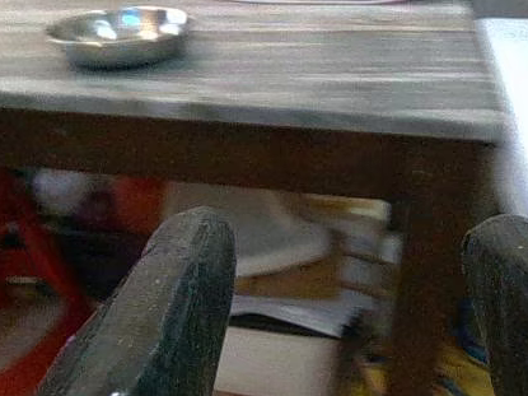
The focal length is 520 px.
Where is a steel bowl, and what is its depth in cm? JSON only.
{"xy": [130, 26], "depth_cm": 51.1}
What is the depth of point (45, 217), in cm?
106.5
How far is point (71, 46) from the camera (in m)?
0.43
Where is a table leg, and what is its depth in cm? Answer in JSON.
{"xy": [430, 289], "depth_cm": 45.3}
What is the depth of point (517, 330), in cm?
7.9
